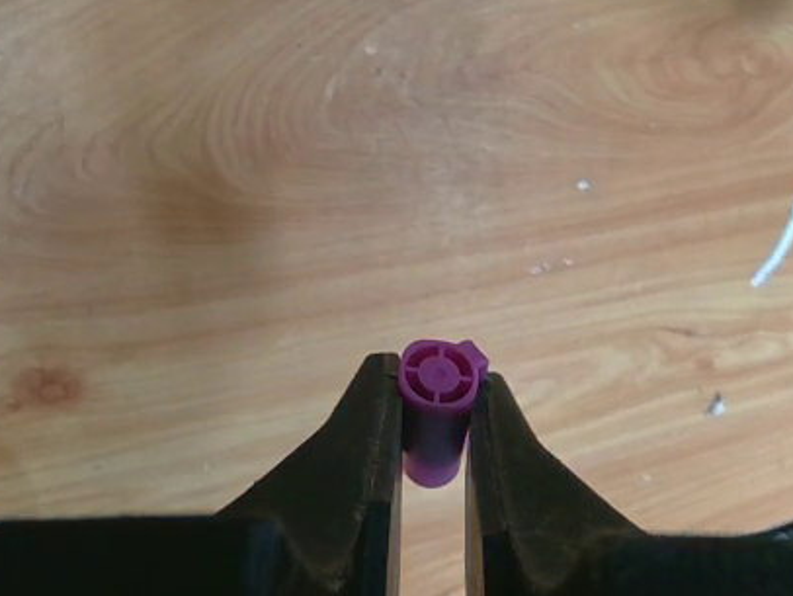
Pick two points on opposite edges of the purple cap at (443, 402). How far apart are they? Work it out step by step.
Real span: about 2.4 cm
Endpoints: (443, 340), (443, 483)
Apparent span = 483 - 340 = 143 px
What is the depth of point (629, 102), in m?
0.22
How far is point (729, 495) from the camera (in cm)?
28.5
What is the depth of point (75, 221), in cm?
18.7
